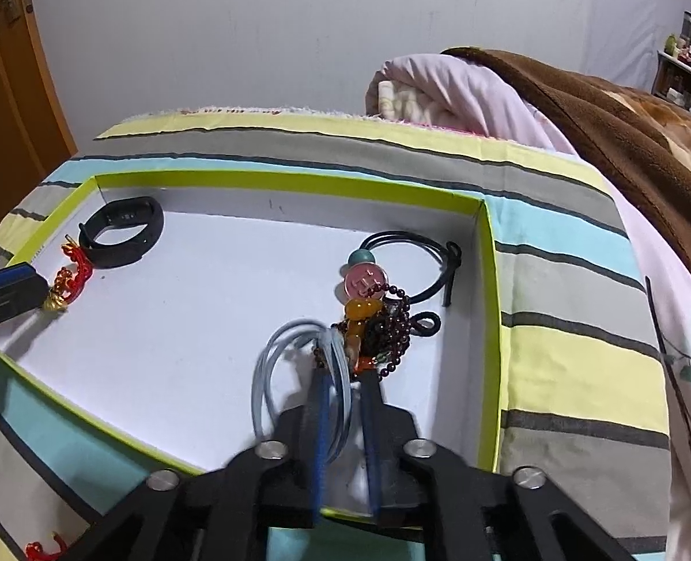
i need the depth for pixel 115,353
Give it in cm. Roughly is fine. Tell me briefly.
Pixel 115,353 has a depth from the camera of 15 cm.
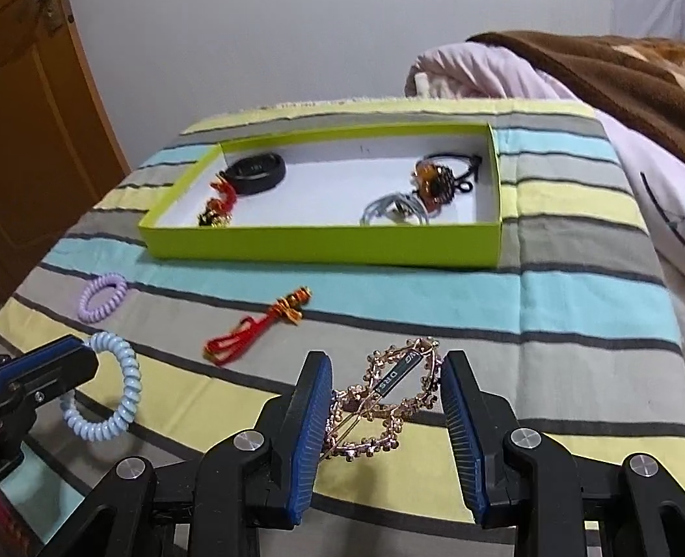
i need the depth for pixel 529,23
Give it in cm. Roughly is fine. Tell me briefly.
Pixel 529,23 has a depth from the camera of 121 cm.
